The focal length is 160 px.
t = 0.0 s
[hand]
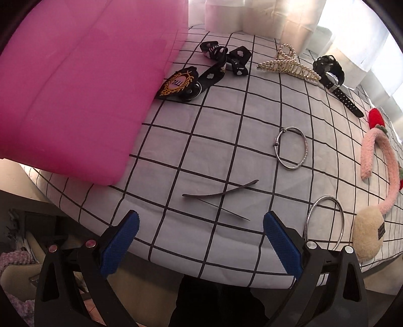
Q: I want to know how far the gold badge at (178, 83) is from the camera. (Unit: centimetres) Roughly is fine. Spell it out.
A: Seventeen centimetres
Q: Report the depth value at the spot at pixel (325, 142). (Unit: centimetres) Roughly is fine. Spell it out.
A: Fifteen centimetres
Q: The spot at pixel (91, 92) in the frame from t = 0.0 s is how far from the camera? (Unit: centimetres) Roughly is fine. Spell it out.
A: Seven centimetres
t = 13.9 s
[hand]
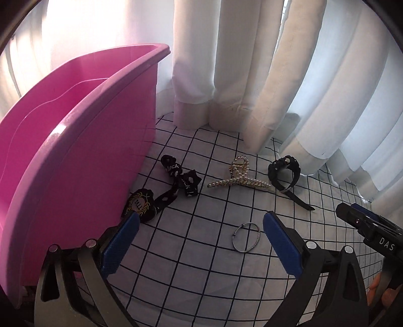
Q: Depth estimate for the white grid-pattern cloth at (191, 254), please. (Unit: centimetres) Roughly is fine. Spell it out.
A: Twenty centimetres
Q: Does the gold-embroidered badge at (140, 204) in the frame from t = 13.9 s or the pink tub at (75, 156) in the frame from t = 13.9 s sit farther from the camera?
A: The gold-embroidered badge
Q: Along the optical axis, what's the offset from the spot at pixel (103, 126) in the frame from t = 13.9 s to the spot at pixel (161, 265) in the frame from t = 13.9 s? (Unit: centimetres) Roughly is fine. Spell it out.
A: Seven centimetres
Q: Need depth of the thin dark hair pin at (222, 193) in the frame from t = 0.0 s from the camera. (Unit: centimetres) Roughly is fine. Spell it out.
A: Fourteen centimetres
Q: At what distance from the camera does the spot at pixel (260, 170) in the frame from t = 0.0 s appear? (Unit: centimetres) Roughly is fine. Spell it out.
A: Fifteen centimetres
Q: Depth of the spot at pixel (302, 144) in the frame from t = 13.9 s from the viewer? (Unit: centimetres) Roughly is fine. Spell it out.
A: Twenty-six centimetres
